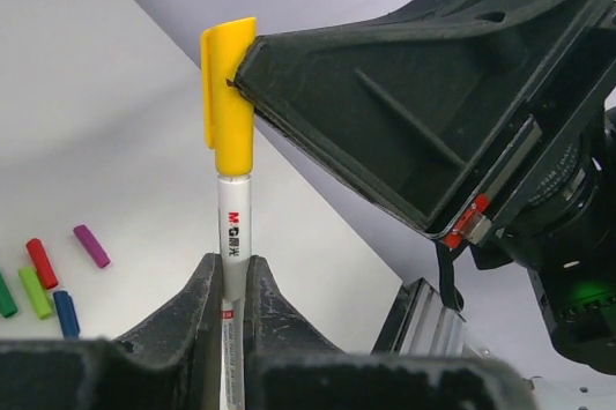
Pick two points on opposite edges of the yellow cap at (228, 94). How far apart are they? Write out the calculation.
Actual span ≈ 4.0 cm
Opposite edges: (228, 22), (228, 174)
Span in pixels = 174 − 22 = 152 px
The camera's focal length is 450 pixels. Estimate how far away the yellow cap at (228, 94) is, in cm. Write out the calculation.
Distance from the camera = focal length × actual span / span in pixels = 450 × 4.0 / 152 = 11.8 cm
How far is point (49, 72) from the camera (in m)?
0.491
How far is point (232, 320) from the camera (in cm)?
14.8
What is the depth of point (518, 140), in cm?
14.1
